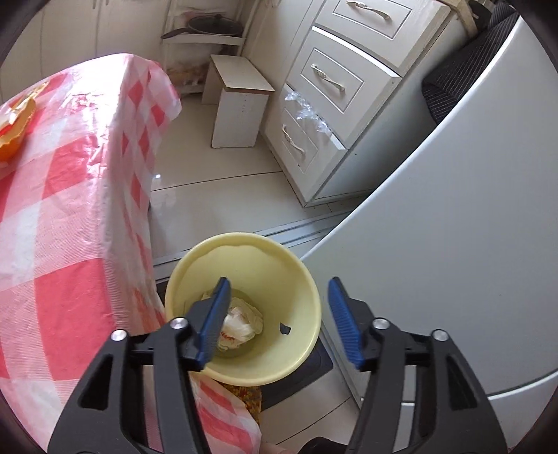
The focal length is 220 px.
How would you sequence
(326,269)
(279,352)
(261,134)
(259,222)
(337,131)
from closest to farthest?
(279,352), (326,269), (337,131), (259,222), (261,134)

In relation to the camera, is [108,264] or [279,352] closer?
[108,264]

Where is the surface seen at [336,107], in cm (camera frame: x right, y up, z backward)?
(14.3, 29.1, -45.3)

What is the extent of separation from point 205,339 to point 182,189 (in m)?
0.633

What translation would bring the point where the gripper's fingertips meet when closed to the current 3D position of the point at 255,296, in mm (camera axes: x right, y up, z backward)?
(-43, -100, -272)

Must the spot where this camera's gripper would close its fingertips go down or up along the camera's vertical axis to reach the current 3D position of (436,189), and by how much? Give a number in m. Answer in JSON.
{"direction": "up", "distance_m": 0.080}

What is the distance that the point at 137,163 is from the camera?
30.0 cm

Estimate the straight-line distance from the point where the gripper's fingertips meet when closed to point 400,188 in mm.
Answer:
215

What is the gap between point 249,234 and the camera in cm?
32.0

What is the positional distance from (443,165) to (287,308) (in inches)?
12.76

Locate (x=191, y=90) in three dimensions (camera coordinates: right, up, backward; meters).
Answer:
(-0.413, 0.656, -0.821)

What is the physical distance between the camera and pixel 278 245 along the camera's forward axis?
1.067 feet

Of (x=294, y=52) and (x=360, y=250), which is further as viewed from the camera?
(x=294, y=52)

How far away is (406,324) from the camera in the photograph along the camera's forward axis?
0.914 ft

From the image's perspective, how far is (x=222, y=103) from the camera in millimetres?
595

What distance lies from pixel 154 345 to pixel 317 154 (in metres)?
0.568

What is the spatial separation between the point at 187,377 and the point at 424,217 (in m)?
0.283

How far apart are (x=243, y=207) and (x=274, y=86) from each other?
17.36 inches

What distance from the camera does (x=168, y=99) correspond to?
1.336ft

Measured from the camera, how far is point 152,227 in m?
0.529

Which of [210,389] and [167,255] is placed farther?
[167,255]

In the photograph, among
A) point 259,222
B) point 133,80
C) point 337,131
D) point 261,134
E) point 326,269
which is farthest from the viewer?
point 261,134

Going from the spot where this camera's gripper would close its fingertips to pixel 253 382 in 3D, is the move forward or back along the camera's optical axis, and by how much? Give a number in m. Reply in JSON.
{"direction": "forward", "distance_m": 0.092}

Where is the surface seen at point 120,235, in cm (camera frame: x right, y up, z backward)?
(-9.9, -0.5, -10.9)

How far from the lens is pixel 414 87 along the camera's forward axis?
12.42 inches

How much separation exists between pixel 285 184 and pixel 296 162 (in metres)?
0.146

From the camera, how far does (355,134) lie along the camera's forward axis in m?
0.443
